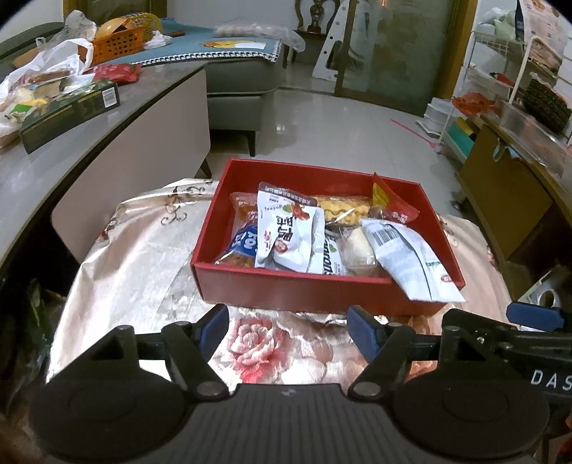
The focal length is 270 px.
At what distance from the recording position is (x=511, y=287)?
512 mm

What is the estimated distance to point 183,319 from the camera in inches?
10.18

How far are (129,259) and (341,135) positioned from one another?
1.12 metres

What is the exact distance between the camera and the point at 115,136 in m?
0.30

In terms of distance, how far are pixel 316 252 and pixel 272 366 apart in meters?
0.12

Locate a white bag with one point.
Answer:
[55,58]

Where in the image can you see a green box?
(70,109)

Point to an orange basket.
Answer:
(116,36)

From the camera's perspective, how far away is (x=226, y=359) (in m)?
0.24

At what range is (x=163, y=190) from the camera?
35.4cm

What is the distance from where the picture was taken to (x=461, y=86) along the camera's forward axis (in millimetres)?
910

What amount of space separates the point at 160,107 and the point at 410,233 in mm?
471

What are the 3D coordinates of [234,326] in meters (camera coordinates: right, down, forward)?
(-0.055, 0.080, 0.261)

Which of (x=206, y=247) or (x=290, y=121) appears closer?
(x=206, y=247)

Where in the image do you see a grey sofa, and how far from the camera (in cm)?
(236, 77), 67.1 cm

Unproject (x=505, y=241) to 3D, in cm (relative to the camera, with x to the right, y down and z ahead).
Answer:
(61.1, -2.0, 56.4)

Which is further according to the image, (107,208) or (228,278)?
(107,208)

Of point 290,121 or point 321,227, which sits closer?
point 321,227

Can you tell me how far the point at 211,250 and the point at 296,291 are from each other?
0.319 feet

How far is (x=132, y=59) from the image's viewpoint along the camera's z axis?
612 millimetres

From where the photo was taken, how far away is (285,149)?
1.01 m
